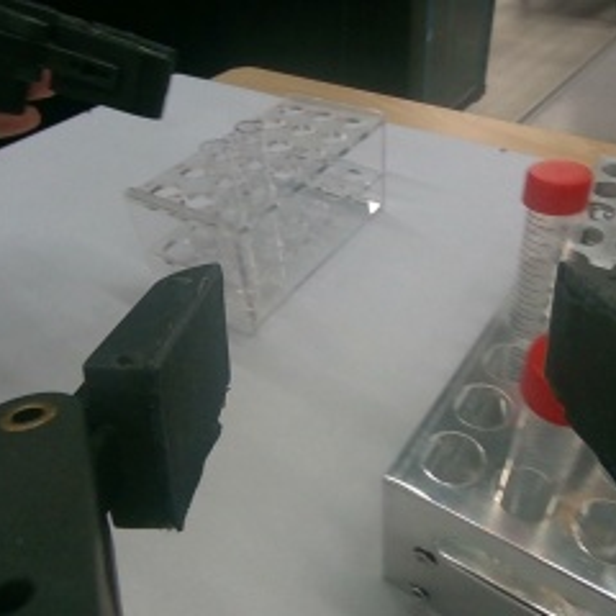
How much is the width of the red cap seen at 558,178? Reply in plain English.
Around 0.8 inches, I'd say.
